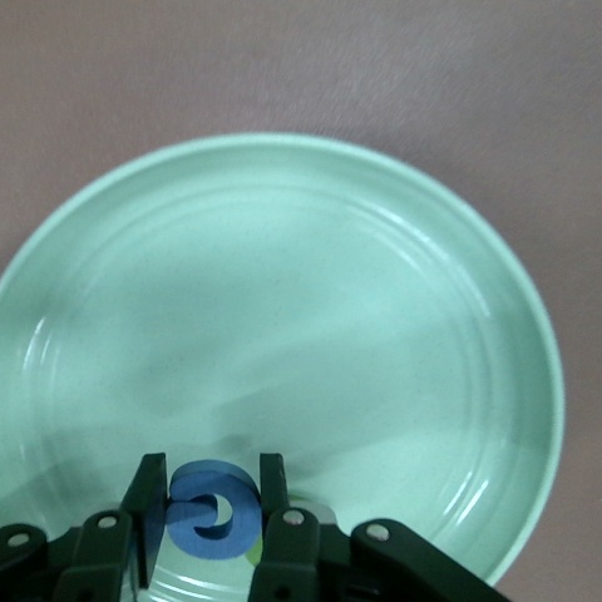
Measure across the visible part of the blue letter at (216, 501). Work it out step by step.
Actual span ≈ 3.0 cm
Endpoints: (209, 558), (221, 462)
Apparent span = √((221 − 209)² + (558 − 462)²) = 97 px
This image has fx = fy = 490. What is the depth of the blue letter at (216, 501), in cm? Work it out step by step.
Depth = focal length × actual span ÷ apparent span = 490 × 3.0 ÷ 97 = 15.2 cm
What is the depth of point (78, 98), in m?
0.162
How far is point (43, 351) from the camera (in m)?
0.172
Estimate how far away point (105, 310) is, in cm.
17.3
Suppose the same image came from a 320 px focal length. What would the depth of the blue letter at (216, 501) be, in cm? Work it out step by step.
Depth = focal length × actual span ÷ apparent span = 320 × 3.0 ÷ 97 = 9.9 cm
